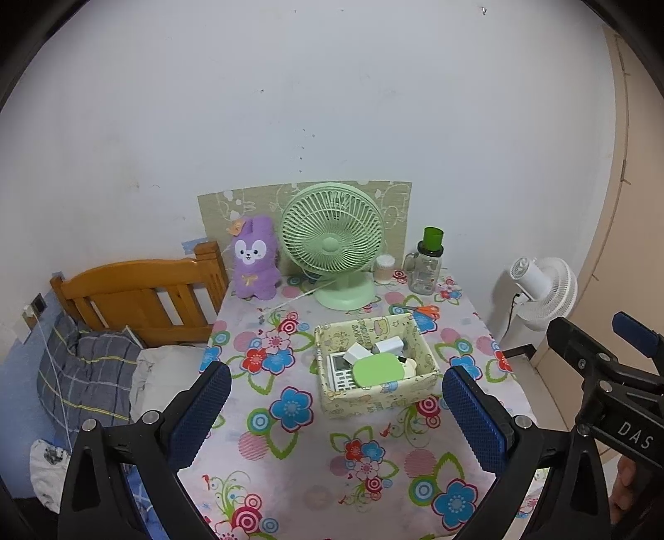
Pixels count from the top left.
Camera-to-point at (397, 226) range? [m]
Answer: 0.724 m
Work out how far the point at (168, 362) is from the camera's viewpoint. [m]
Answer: 0.569 m
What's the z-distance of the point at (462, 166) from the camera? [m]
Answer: 0.615 m
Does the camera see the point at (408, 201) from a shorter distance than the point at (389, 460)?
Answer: no
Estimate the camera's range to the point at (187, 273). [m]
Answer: 0.697 m
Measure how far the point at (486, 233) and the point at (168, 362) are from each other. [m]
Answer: 1.073 m
